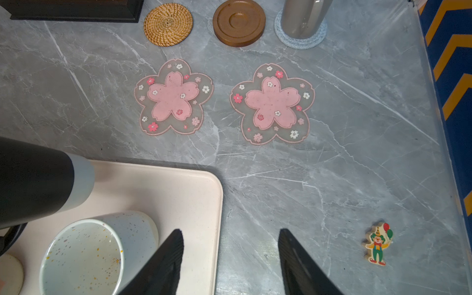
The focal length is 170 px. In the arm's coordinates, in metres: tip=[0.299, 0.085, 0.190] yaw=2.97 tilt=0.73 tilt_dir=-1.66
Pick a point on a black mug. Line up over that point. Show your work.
Black mug: at (46, 177)
Spot straight below the gripper: (236, 207)
Error right in the image ≈ -0.198 m
Error up in the image ≈ 0.037 m
Image right, in the arm's axes = (cos(yaw), sin(yaw)) = (cos(2.97), sin(2.97)) = (-0.985, 0.171)
Image up, in the arm's axes = (-sin(yaw), cos(yaw)) = (-0.171, -0.985)
Move = error right · image right + error up · image up = -0.198 · (-0.985, 0.171) + 0.037 · (-0.171, -0.985) = (0.189, -0.070) m
New position = tip + move = (0.299, 0.085) + (0.189, -0.070) = (0.488, 0.015) m
Distance to move = √(0.189² + (-0.070)²) = 0.202 m
Lined up before the move (within 0.02 m)? 0.202 ≥ 0.02, so no
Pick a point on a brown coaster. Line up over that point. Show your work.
Brown coaster: at (240, 15)
Spot straight below the gripper: (236, 207)
Error right in the image ≈ 0.012 m
Error up in the image ≈ 0.357 m
Image right, in the arm's axes = (cos(yaw), sin(yaw)) = (cos(2.97), sin(2.97)) = (-0.985, 0.171)
Image up, in the arm's axes = (-sin(yaw), cos(yaw)) = (-0.171, -0.985)
Move = error right · image right + error up · image up = 0.012 · (-0.985, 0.171) + 0.357 · (-0.171, -0.985) = (-0.073, -0.350) m
New position = tip + move = (0.299, 0.085) + (-0.073, -0.350) = (0.226, -0.265) m
Distance to move = √((-0.073)² + (-0.350)²) = 0.358 m
Lined up before the move (within 0.02 m)? 0.358 ≥ 0.02, so no
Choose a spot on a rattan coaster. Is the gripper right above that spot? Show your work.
Rattan coaster: at (169, 21)
Spot straight below the gripper: (236, 207)
Error right in the image ≈ -0.140 m
Error up in the image ≈ 0.356 m
Image right, in the arm's axes = (cos(yaw), sin(yaw)) = (cos(2.97), sin(2.97)) = (-0.985, 0.171)
Image up, in the arm's axes = (-sin(yaw), cos(yaw)) = (-0.171, -0.985)
Move = error right · image right + error up · image up = -0.140 · (-0.985, 0.171) + 0.356 · (-0.171, -0.985) = (0.077, -0.375) m
New position = tip + move = (0.299, 0.085) + (0.077, -0.375) = (0.376, -0.290) m
Distance to move = √(0.077² + (-0.375)²) = 0.383 m
Lined up (within 0.02 m)? 0.383 ≥ 0.02, so no
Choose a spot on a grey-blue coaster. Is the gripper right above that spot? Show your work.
Grey-blue coaster: at (307, 43)
Spot straight below the gripper: (236, 207)
Error right in the image ≈ 0.143 m
Error up in the image ≈ 0.286 m
Image right, in the arm's axes = (cos(yaw), sin(yaw)) = (cos(2.97), sin(2.97)) = (-0.985, 0.171)
Image up, in the arm's axes = (-sin(yaw), cos(yaw)) = (-0.171, -0.985)
Move = error right · image right + error up · image up = 0.143 · (-0.985, 0.171) + 0.286 · (-0.171, -0.985) = (-0.190, -0.257) m
New position = tip + move = (0.299, 0.085) + (-0.190, -0.257) = (0.109, -0.172) m
Distance to move = √((-0.190)² + (-0.257)²) = 0.320 m
Lined up (within 0.02 m)? 0.320 ≥ 0.02, so no
